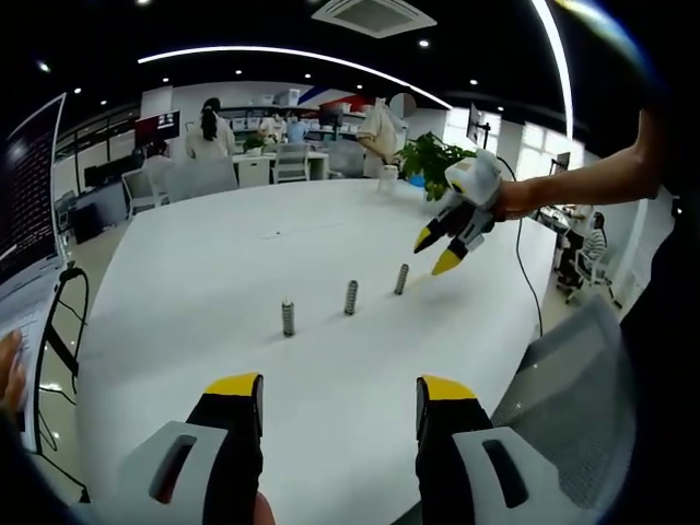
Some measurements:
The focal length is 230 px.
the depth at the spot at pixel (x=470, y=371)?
10.5 in.
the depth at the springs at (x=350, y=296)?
13.1 in.
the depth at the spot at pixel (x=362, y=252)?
20.9 in.
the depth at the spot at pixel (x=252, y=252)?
19.2 in.
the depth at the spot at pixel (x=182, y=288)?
13.9 in.
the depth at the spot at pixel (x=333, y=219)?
27.8 in.
